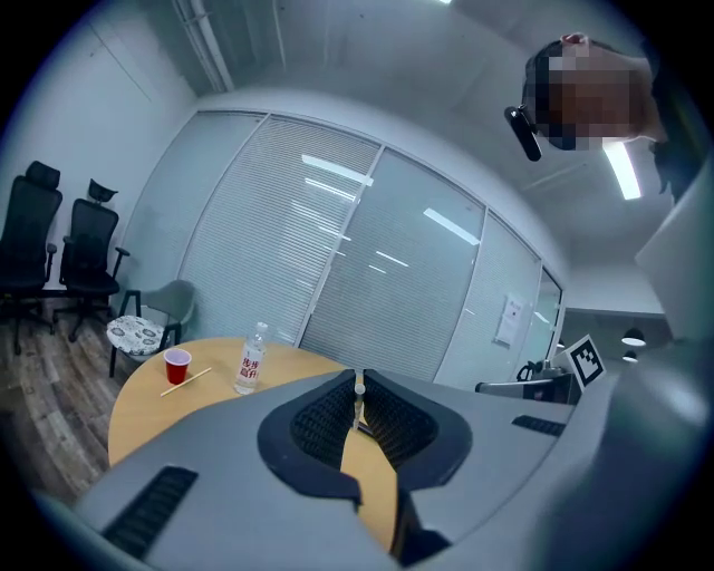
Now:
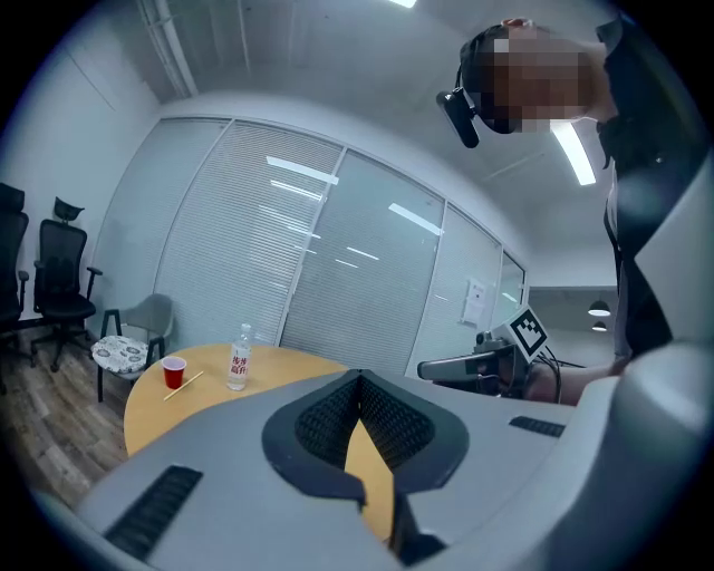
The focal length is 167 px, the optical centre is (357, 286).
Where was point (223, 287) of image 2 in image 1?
[248, 281]
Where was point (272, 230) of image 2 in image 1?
[302, 228]
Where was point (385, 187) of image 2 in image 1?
[422, 190]
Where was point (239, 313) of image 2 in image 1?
[261, 308]
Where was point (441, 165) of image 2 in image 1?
[480, 170]
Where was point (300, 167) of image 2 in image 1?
[335, 165]
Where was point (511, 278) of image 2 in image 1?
[547, 296]
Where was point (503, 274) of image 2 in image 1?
[541, 292]
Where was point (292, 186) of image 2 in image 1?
[326, 185]
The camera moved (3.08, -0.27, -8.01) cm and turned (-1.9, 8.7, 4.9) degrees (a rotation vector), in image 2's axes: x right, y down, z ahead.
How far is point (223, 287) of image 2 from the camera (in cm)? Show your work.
Same point in image 1: (248, 281)
Lens distortion: too large to triangulate
Estimated depth ~ 99.5 cm
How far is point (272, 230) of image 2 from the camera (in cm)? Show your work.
Same point in image 1: (302, 228)
Lens distortion: small
Corrected for the turn = (302, 228) rotated by (1.9, -8.7, -4.9) degrees = (266, 224)
Shift in x = 266 - 272 = -6 px, too small to triangulate
Estimated depth ~ 108.6 cm
